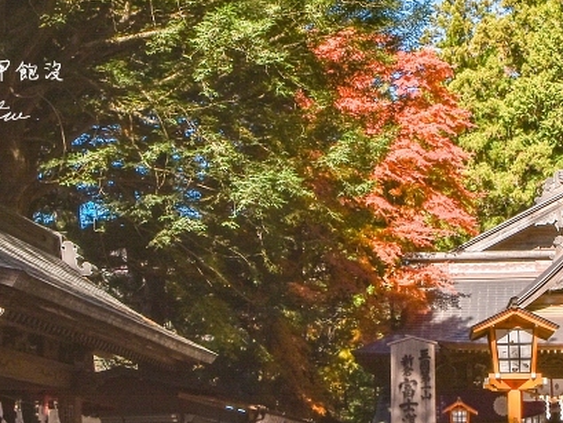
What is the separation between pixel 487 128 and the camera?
37601mm

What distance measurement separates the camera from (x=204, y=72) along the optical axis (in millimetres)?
15232

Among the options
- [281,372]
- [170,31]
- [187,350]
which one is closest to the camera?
[187,350]

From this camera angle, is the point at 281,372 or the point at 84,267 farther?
the point at 281,372

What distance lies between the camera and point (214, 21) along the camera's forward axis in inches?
593

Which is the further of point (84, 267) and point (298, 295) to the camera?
point (298, 295)

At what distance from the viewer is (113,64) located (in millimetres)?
16152

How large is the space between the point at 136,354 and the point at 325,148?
6.82m

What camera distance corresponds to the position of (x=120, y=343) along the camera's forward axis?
11411mm

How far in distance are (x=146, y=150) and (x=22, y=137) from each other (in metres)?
1.93

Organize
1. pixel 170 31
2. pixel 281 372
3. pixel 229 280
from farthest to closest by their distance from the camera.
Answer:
pixel 281 372 > pixel 229 280 > pixel 170 31

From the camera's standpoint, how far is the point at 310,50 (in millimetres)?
17239

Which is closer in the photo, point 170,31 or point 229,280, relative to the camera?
point 170,31

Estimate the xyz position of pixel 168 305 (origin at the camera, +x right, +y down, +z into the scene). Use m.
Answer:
(-2.13, 1.77, 21.32)

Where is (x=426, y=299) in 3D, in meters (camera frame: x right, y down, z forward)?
(3.55, 2.16, 26.97)

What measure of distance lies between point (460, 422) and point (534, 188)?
14398mm

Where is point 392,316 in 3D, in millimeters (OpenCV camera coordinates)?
(2849, 2660, 28060)

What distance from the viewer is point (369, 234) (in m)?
22.2

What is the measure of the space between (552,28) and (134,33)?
25.6 meters

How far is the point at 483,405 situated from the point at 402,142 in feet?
26.0

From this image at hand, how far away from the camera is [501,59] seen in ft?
129

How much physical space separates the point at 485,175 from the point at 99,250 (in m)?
20.4

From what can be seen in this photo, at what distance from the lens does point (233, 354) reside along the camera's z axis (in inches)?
810
